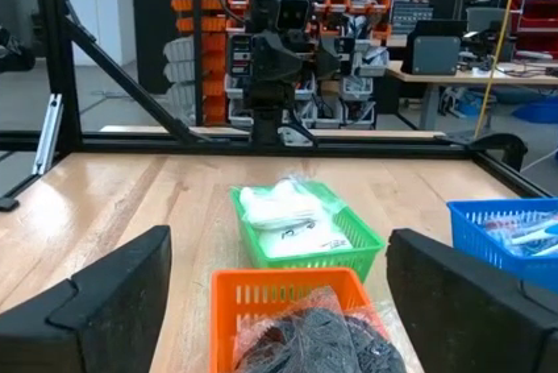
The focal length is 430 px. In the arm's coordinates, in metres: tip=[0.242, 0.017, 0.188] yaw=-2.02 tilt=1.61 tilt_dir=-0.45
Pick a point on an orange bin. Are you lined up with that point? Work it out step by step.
Orange bin: pixel (257, 293)
Where the gripper would land, going straight down: below the picture
Error right in the picture ≈ 0.006 m
Error up in the picture ≈ 0.196 m
Picture right, in the arm's axes = (cos(yaw), sin(yaw)) = (cos(-2.02), sin(-2.02)) = (-0.434, -0.901)
Picture up, in the arm's axes = (-sin(yaw), cos(yaw)) = (0.901, -0.434)
Move = error right × picture right + error up × picture up = 0.006 × (-0.434, -0.901) + 0.196 × (0.901, -0.434) = (0.174, -0.090) m
Goal = tip + move = (0.242, 0.017) + (0.174, -0.090) = (0.416, -0.073) m
Length of the move = √(0.174² + (-0.090)²) = 0.196 m
Lined up (within 0.02 m)? 0.196 ≥ 0.02, so no
